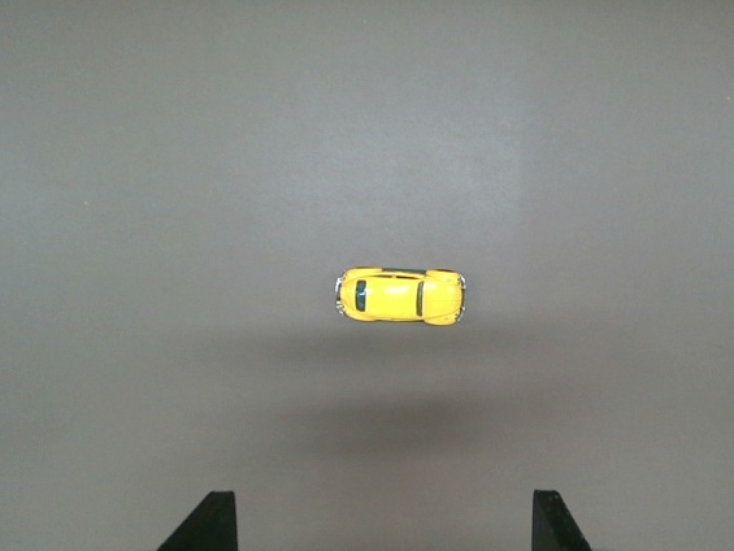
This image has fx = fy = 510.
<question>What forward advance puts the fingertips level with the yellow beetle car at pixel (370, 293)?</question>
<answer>0.256 m</answer>
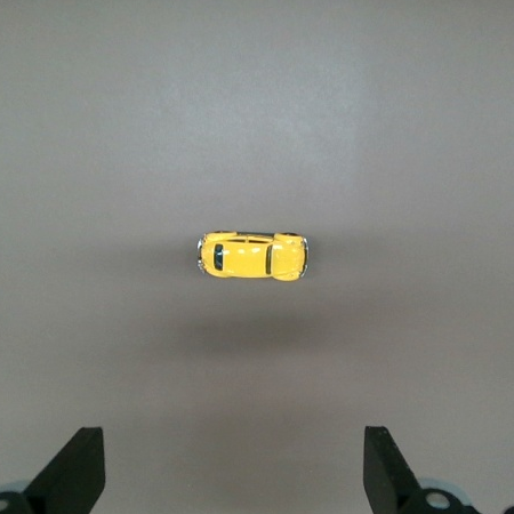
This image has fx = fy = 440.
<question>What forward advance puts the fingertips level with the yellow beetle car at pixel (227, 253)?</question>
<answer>0.276 m</answer>
